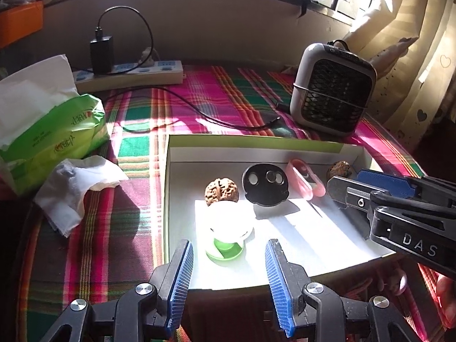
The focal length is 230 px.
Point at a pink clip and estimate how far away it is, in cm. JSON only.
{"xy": [302, 178], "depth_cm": 21.7}
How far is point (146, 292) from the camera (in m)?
0.074
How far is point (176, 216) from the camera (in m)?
0.186
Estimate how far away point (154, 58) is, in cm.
39.2
